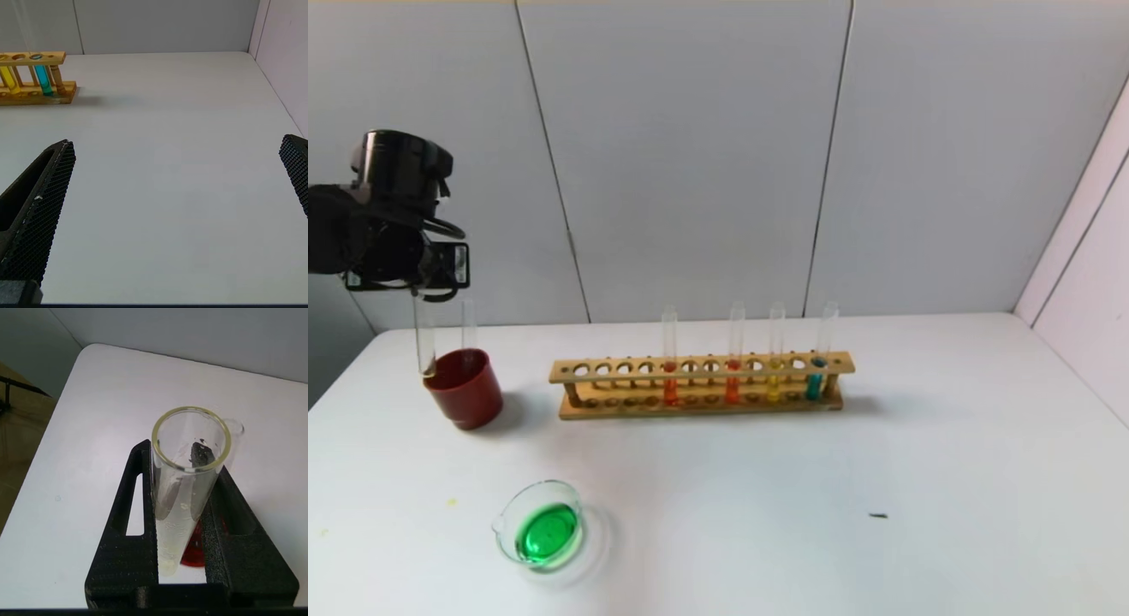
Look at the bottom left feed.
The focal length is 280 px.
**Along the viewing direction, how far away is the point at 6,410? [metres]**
~1.472m

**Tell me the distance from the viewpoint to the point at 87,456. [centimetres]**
~39.2cm

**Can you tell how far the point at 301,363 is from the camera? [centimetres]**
~30.4cm

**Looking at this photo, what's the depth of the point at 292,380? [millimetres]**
~342mm

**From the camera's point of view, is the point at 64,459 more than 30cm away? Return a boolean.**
True

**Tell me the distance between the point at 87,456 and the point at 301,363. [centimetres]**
~29.1cm

